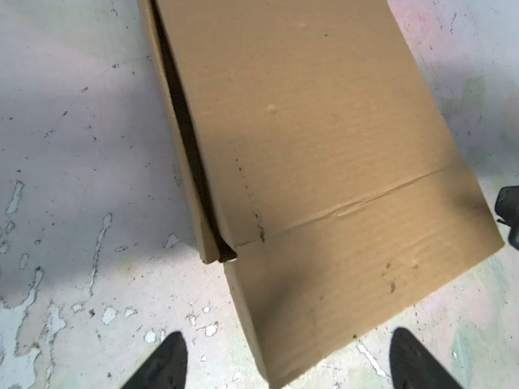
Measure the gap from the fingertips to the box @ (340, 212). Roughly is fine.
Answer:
The box is 7cm away.
